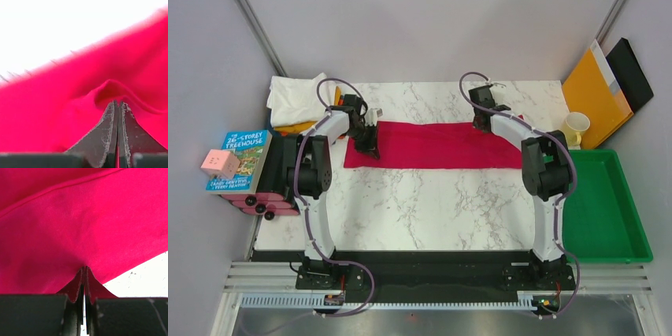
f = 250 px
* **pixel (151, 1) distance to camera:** 177mm
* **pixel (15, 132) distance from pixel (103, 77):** 79mm
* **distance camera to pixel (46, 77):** 195mm
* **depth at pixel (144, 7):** 179mm
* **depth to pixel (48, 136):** 193mm
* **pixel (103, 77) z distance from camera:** 184mm
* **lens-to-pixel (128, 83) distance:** 180mm
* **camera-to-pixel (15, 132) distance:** 198mm
